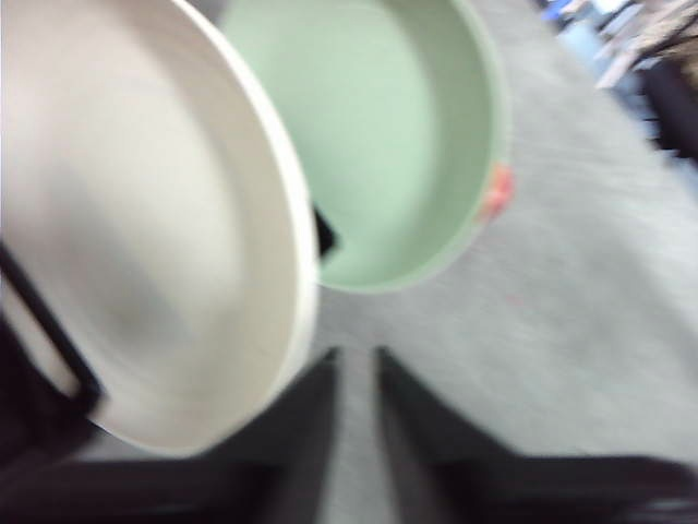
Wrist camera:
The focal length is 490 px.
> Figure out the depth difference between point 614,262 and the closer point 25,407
12 inches
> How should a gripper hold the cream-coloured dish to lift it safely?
Pinch the rim gently, keeping it level
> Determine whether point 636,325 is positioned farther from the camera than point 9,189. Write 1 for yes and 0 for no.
1
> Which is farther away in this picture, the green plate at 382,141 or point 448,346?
Point 448,346
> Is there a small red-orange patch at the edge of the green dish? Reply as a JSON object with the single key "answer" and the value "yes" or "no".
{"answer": "yes"}
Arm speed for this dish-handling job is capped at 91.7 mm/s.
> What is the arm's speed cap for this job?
91.7 mm/s
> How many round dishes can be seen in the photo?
Two dishes
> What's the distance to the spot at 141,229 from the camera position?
9 inches
